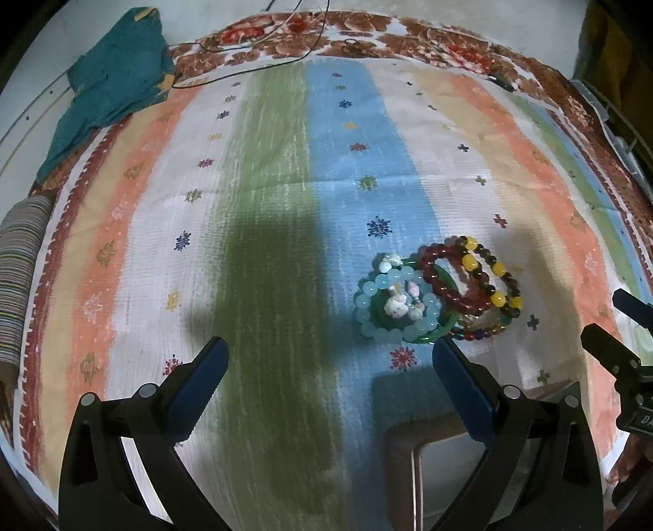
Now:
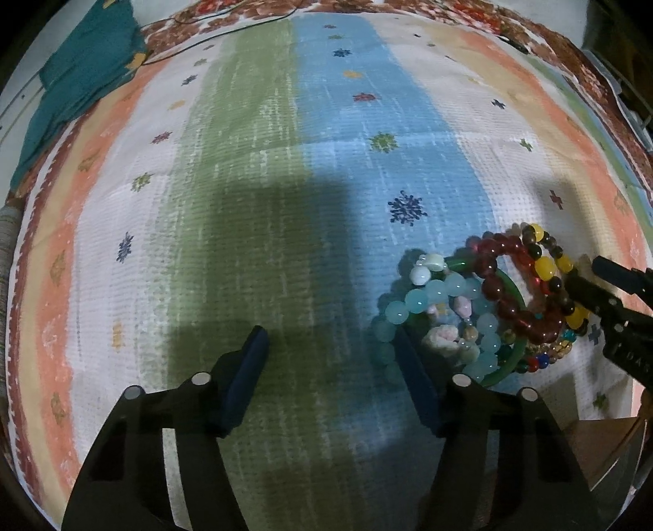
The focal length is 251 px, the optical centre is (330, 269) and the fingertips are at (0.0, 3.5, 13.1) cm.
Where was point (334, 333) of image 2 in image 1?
[328, 298]
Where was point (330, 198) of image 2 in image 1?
[329, 219]
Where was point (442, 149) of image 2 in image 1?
[408, 187]
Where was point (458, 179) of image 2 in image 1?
[416, 208]
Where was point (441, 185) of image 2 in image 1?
[404, 212]
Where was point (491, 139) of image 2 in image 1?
[447, 179]
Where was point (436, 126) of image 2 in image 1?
[406, 170]
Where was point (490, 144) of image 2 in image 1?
[446, 182]
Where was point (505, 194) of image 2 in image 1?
[451, 218]
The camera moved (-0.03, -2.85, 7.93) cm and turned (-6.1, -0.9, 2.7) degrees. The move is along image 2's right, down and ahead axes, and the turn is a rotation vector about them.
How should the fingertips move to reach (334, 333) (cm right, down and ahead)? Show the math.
Match in image 1: (328, 298)
Lens distortion: small
With the camera's turn undone = (328, 298) rotated by (6.1, 0.9, -2.7) degrees = (333, 271)
Disparity in y = 271 - 333 = -62 px
Pixels from centre = 271 - 269 = 2 px
Depth = (focal length * move down - pixels from centre * move ahead) / disparity = (251 * (-2.85) - 2 * 7.93) / (-62) = (-715.35 - 15.86) / (-62) = -731.21 / (-62) = 11.8 cm
Right of the camera = (x - centre x) * depth / focal length = (334 - 330) * 11.8 / 251 = 0.2 cm
Down from the camera = (y - centre y) * depth / focal length = (333 - 269) * 11.8 / 251 = 3.0 cm
Offset = (right, down, depth) - fingertips = (0.2, 3.0, 11.8) - (0.0, 3.5, 13.1) = (0.2, -0.5, -1.3) cm
Would the fingertips close on that exact spot? yes
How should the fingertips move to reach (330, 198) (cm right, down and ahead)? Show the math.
Match in image 1: (329, 219)
Lens distortion: small
With the camera's turn undone = (329, 219) rotated by (6.1, 0.9, -2.7) degrees = (330, 191)
Disparity in y = 191 - 198 = -7 px, too small to triangulate
Estimated depth ~ 14.5 cm
Right of the camera = (x - centre x) * depth / focal length = (330 - 330) * 14.5 / 251 = 0.0 cm
Down from the camera = (y - centre y) * depth / focal length = (198 - 269) * 14.5 / 251 = -4.1 cm
Offset = (right, down, depth) - fingertips = (0.0, -4.1, 14.5) - (0.0, 3.5, 13.1) = (0.0, -7.6, 1.4) cm
Would the fingertips close on that exact spot? no
